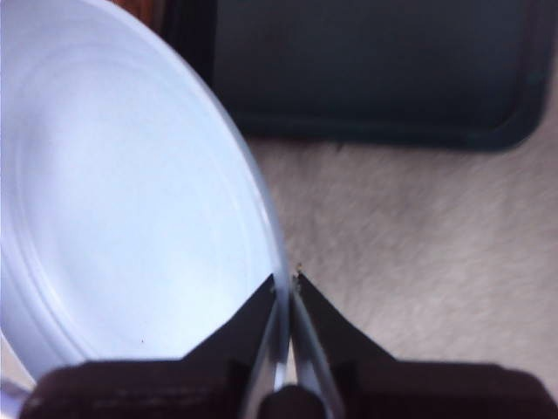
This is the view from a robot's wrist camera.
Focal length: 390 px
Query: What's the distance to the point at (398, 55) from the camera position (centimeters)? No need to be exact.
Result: 23 centimeters
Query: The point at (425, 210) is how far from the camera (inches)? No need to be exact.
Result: 9 inches
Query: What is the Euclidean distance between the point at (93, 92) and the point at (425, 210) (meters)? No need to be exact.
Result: 0.18 meters
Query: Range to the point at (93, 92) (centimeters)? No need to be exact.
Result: 16 centimeters
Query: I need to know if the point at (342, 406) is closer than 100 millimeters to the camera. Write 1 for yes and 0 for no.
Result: 1
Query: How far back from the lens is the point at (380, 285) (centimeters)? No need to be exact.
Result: 24 centimeters
